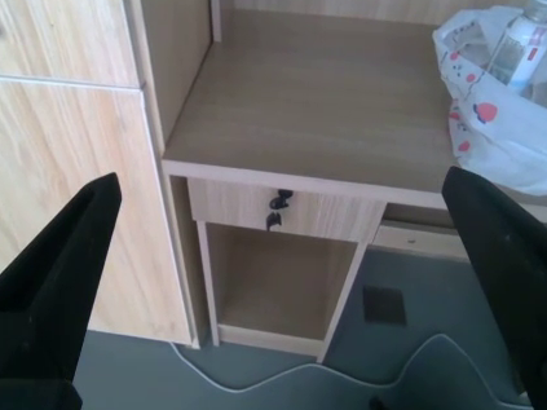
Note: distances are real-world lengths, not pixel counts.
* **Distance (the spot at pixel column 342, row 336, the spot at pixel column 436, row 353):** 8.9 inches.
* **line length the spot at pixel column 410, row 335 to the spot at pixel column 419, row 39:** 27.3 inches.
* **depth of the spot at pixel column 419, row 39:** 30.0 inches.
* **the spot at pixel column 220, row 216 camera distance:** 24.5 inches.
